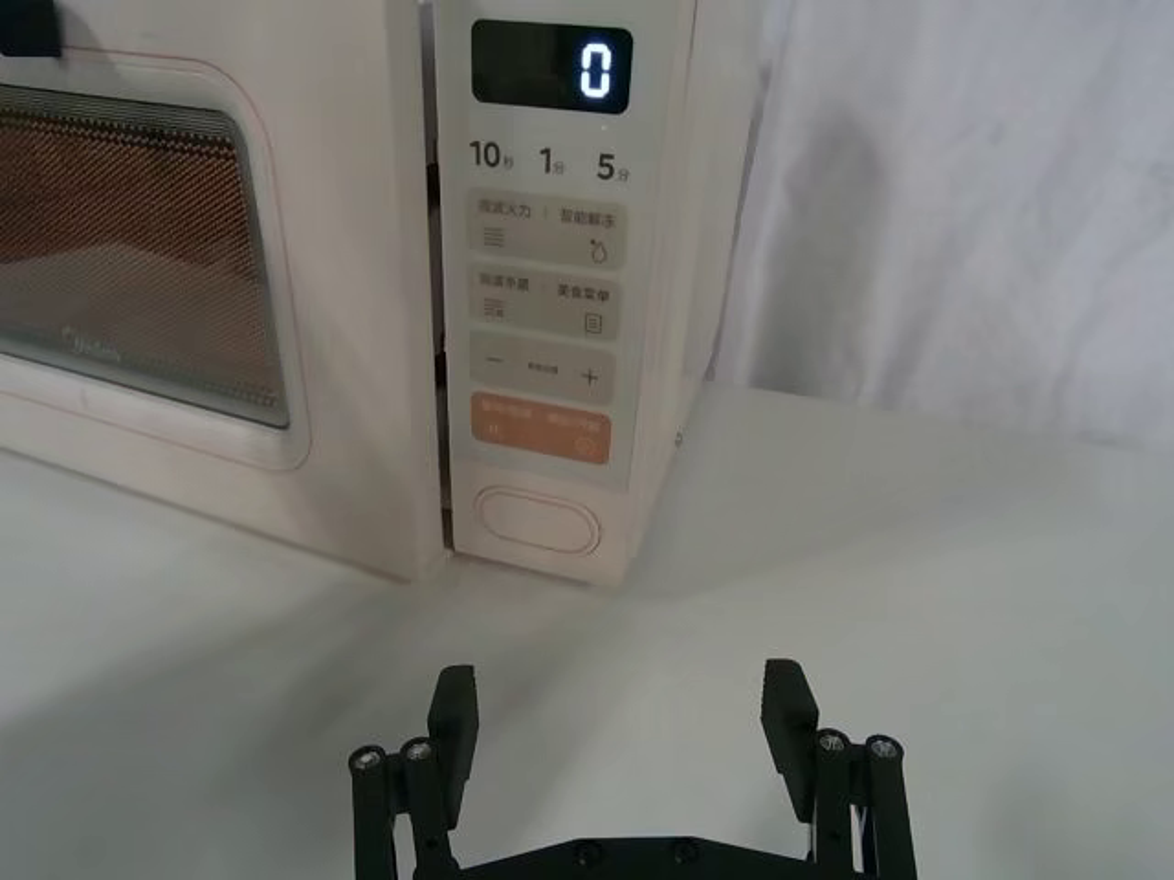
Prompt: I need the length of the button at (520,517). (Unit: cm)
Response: 5.7

